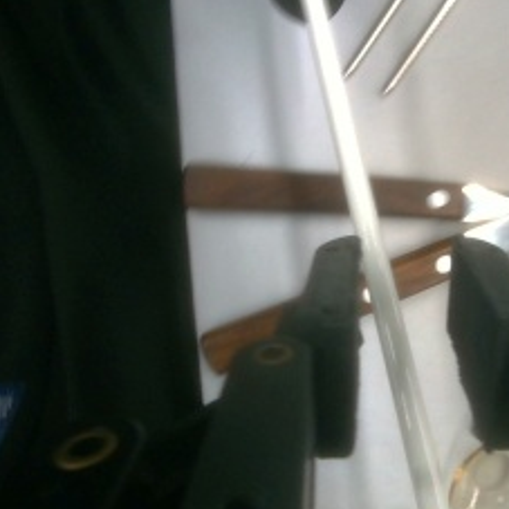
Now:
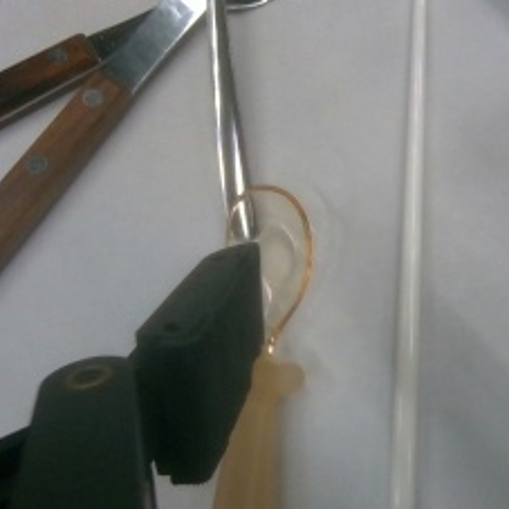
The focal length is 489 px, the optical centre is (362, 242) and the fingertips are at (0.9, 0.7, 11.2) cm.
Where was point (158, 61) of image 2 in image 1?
out of view
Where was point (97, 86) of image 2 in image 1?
[453, 252]
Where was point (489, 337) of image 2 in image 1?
out of view
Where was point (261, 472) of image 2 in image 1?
out of view
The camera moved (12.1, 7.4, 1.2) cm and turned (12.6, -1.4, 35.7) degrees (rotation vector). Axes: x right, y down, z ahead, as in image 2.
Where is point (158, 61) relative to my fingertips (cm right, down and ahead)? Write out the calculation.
Match in image 1: out of view, so can't triangulate
Estimated depth ≈ 16.6 cm
Right of the camera = (x - centre x) · depth / focal length = (158 - 362) · 16.6 / 489 = -6.9 cm
Down from the camera = (y - centre y) · depth / focal length = (61 - 242) · 16.6 / 489 = -6.1 cm
From the fingertips = (right, down, depth) - fingertips = (-6.9, -6.1, 16.6) - (0.9, 0.7, 11.2) = (-7.8, -6.8, 5.4) cm
Between the fingers? no
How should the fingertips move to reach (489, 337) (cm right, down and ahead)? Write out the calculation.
Match in image 1: out of view, so can't triangulate
Estimated depth ≈ 14.7 cm
Right of the camera = (x - centre x) · depth / focal length = (489 - 362) · 14.7 / 489 = 3.8 cm
Down from the camera = (y - centre y) · depth / focal length = (337 - 242) · 14.7 / 489 = 2.9 cm
From the fingertips = (right, down, depth) - fingertips = (3.8, 2.9, 14.7) - (0.9, 0.7, 11.2) = (2.9, 2.2, 3.5) cm
Between the fingers? no
